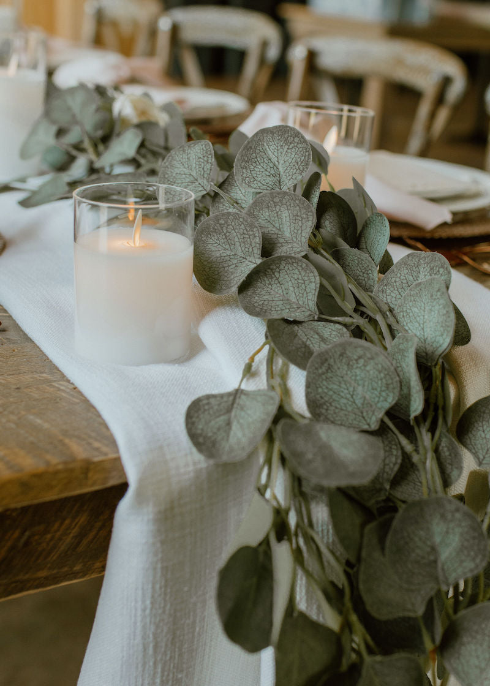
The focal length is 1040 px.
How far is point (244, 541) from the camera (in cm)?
69.1
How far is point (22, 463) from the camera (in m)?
0.684
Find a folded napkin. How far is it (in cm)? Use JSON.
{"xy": [373, 184], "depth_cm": 109.0}
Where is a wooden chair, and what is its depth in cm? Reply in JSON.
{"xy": [391, 68], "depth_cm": 199.3}
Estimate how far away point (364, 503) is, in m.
0.696
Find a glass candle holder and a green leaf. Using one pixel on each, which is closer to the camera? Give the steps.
Glass candle holder: at (132, 272), depth: about 74.6 cm
Green leaf: at (329, 452), depth: about 67.1 cm
Compare the depths: 67.1 < 74.6
Closer to the camera: green leaf
